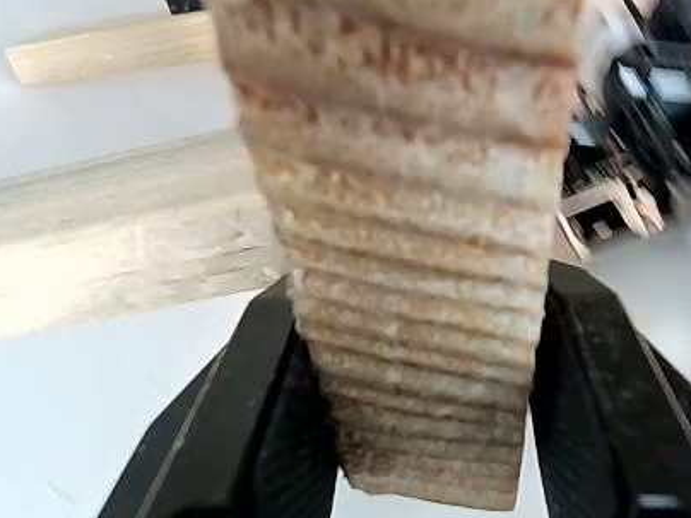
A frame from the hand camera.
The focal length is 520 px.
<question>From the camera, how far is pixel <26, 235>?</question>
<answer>about 10.1 cm</answer>
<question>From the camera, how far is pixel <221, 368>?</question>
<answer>about 6.7 cm</answer>
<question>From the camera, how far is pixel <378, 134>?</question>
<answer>about 5.5 cm</answer>
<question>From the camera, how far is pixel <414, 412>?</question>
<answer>about 7.2 cm</answer>
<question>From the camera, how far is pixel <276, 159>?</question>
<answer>about 5.8 cm</answer>
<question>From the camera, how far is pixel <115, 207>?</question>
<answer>about 10.0 cm</answer>
